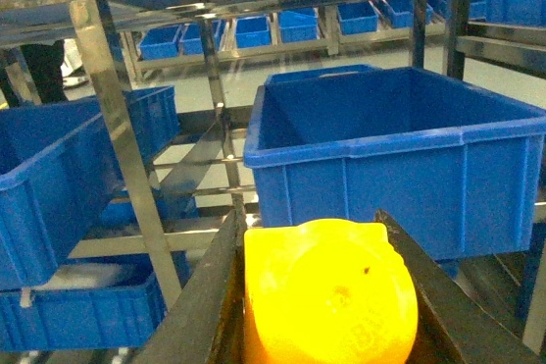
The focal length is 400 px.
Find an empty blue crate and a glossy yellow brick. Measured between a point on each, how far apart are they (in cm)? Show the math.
Empty blue crate: pixel (400, 152), depth ≈ 43.6 cm
Glossy yellow brick: pixel (330, 295), depth ≈ 6.6 cm
Difference in the image plane ≈ 13.2 cm
Depth difference = 43.6 − 6.6 = 37.0 cm
Distance = √(difference in the image plane² + depth difference²) = √(13.2² + 37.0²) = 39.3 cm
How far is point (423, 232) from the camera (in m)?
0.475
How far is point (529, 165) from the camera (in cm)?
44.5
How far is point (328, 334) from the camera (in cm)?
6.3
